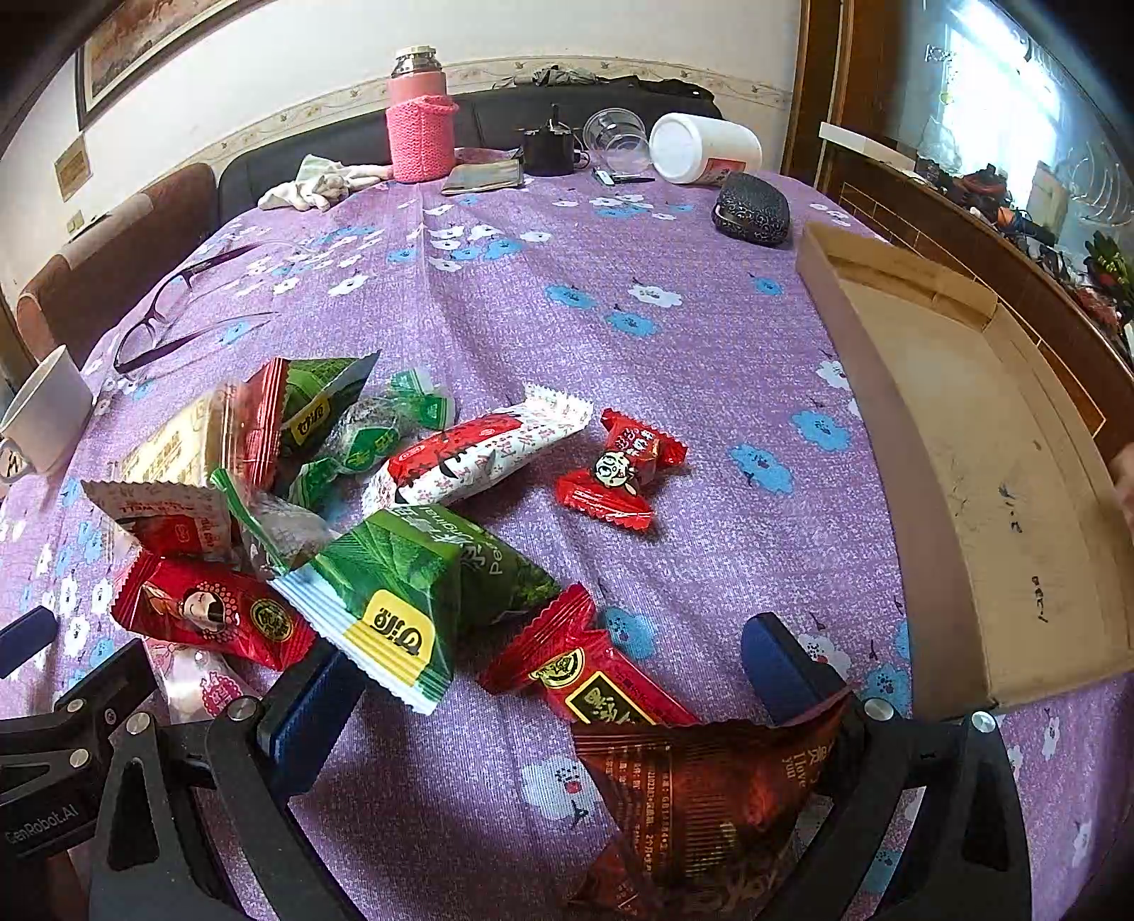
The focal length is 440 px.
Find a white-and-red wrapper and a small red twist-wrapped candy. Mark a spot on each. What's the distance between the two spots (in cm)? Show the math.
White-and-red wrapper: at (483, 454), depth: about 12.6 cm
Small red twist-wrapped candy: at (621, 468), depth: about 12.5 cm
Offset in the image plane: about 4.0 cm
Depth offset = 12.6 - 12.5 = 0.1 cm
Straight-line distance = sqrt(offset in the image plane^2 + depth offset^2) = sqrt(4.0^2 + 0.1^2) = 4.0 cm
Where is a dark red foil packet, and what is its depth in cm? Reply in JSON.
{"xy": [702, 801], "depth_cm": 5.6}
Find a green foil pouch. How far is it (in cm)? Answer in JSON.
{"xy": [419, 589], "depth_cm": 8.0}
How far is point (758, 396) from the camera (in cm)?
16.8
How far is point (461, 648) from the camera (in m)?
0.109
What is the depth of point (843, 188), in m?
0.858
